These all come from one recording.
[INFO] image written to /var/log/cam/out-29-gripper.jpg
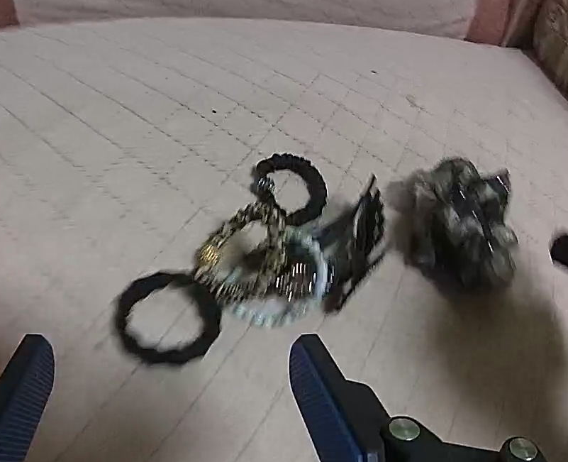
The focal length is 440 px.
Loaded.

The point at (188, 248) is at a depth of 25.4 cm.
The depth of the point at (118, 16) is 43.5 cm.
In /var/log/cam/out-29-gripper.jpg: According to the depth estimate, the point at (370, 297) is 26.5 cm from the camera.
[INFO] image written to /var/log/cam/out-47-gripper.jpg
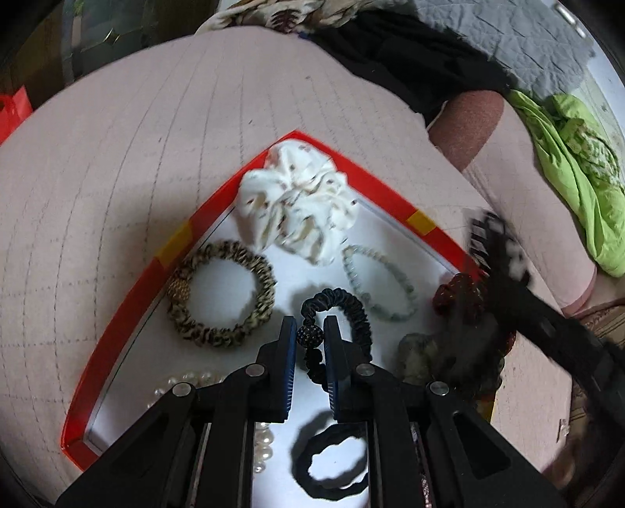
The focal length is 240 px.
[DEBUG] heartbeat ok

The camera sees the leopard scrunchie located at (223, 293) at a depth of 12.5 cm.
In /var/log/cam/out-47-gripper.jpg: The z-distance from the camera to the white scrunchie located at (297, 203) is 11.9 cm.
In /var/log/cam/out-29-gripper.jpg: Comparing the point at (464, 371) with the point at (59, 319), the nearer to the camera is the point at (59, 319).
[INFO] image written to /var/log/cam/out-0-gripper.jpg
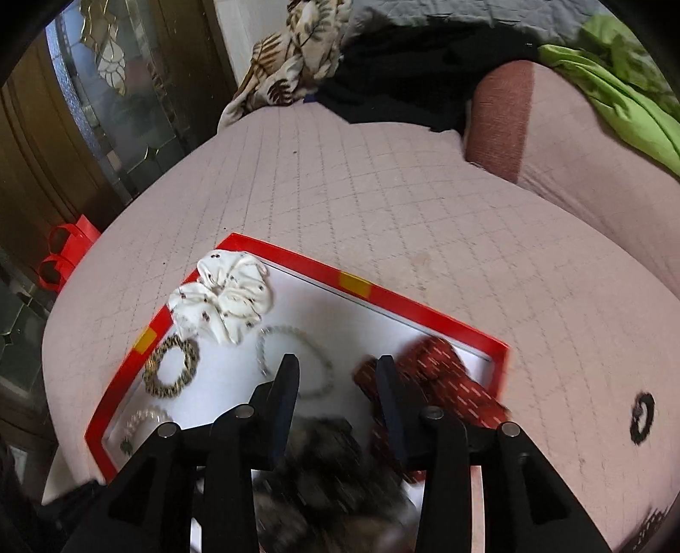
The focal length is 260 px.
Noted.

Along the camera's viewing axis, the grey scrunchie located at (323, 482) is 9.8 cm out.
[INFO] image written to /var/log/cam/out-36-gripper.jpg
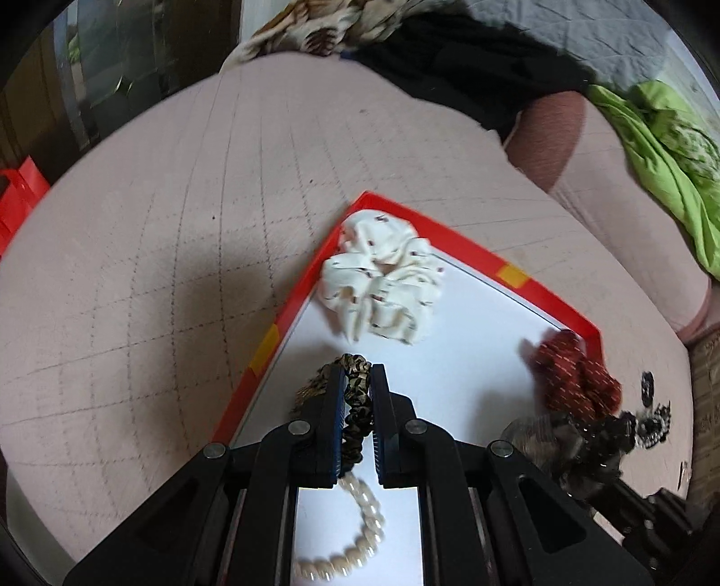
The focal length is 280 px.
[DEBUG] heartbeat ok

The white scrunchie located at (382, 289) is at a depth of 12.9 cm.
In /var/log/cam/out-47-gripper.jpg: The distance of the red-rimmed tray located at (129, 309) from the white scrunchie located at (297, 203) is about 9.9 cm.
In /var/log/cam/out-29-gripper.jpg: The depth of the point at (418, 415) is 22.4 cm.
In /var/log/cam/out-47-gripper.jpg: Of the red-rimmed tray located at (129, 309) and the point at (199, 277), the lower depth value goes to the red-rimmed tray located at (129, 309).
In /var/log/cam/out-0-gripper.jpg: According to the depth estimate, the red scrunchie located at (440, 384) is 13.9 cm from the camera.
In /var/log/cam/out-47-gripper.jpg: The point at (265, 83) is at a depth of 25.2 cm.
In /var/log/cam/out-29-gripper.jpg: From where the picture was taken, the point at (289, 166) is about 31.2 cm away.
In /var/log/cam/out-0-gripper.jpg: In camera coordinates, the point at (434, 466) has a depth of 5.0 cm.
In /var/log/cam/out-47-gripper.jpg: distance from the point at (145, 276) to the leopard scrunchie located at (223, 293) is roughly 4.4 cm
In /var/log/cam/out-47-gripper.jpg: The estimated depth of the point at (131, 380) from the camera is 8.6 cm.
